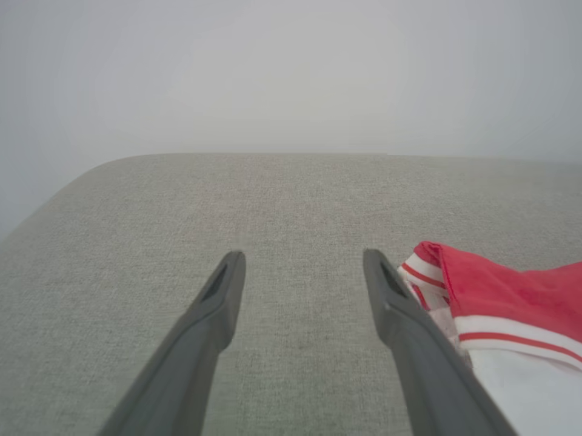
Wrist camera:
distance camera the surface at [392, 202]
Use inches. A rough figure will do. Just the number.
12
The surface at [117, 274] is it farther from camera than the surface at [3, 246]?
No.
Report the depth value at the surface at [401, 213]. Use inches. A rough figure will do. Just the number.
11
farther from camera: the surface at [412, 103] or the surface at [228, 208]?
surface at [412, 103]
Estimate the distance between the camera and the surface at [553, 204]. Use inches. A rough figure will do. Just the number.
11
